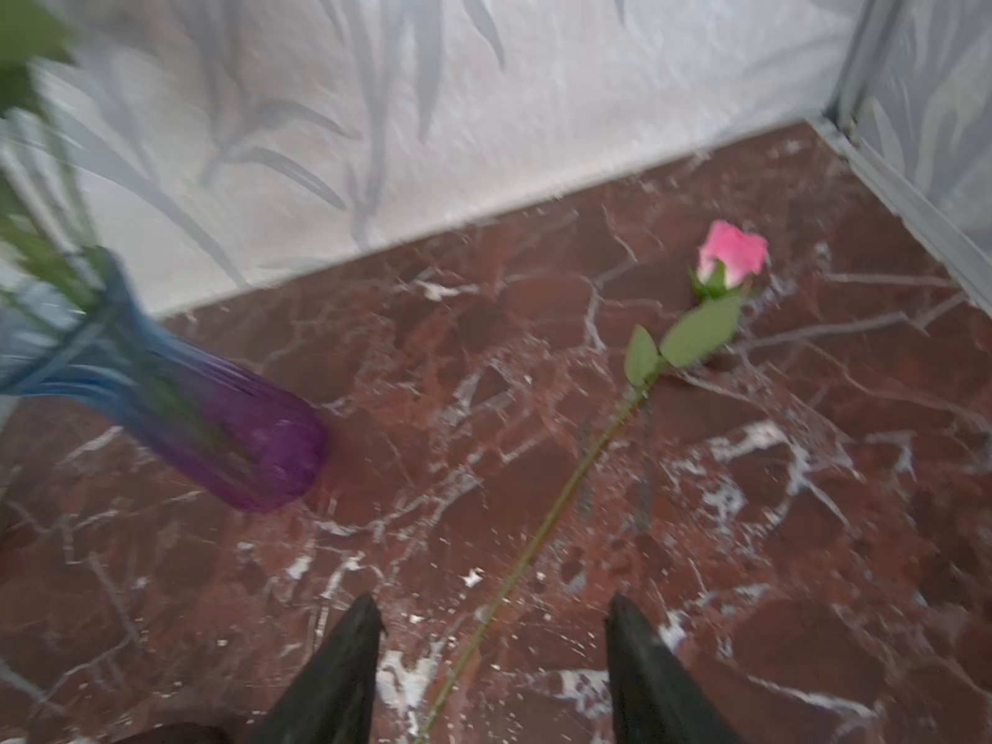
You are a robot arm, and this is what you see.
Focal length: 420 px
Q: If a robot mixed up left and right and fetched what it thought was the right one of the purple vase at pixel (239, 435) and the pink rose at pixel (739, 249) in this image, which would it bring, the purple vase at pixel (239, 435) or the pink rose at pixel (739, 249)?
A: the purple vase
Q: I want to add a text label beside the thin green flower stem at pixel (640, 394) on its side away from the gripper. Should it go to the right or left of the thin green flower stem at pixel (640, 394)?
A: right
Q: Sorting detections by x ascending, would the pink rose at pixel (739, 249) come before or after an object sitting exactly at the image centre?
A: after
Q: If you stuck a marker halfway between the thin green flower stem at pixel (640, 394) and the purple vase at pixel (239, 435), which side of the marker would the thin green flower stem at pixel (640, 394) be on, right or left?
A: right
